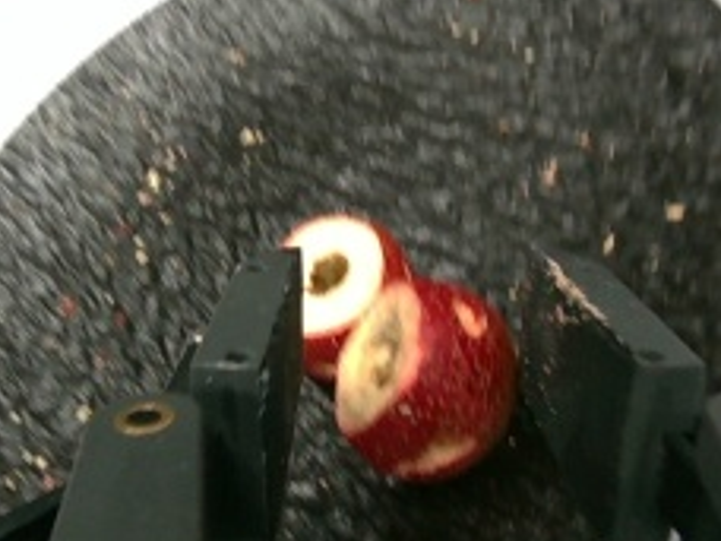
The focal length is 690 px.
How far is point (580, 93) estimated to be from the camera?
0.148 meters

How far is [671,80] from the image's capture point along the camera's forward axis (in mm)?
136

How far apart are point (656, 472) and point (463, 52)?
0.127 m

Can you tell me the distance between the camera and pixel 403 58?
0.596 ft

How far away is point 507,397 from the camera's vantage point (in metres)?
0.095

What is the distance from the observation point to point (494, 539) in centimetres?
10.5

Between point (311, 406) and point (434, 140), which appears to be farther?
point (434, 140)

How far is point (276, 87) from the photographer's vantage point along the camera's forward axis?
0.197 meters

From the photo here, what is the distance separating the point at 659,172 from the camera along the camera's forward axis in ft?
0.425

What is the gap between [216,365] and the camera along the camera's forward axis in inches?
2.74

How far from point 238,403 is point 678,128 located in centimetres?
10.3

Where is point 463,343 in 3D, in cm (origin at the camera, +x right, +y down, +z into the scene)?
(1.3, 0.9, 9.0)

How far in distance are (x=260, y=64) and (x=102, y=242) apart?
0.069m

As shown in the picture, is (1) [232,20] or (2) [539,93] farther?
(1) [232,20]

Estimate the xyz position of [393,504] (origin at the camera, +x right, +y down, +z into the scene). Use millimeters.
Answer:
(6, 40, 118)

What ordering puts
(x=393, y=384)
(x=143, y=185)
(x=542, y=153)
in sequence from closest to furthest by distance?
(x=393, y=384) → (x=542, y=153) → (x=143, y=185)

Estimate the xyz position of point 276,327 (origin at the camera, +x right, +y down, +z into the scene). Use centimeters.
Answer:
(-1.0, 0.6, 7.9)

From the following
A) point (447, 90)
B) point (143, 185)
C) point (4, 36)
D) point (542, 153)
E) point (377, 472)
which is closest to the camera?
point (377, 472)

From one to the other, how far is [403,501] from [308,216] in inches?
3.00

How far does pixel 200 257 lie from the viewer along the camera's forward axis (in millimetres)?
175

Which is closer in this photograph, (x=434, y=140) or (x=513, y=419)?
(x=513, y=419)

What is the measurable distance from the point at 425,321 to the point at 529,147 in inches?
2.91
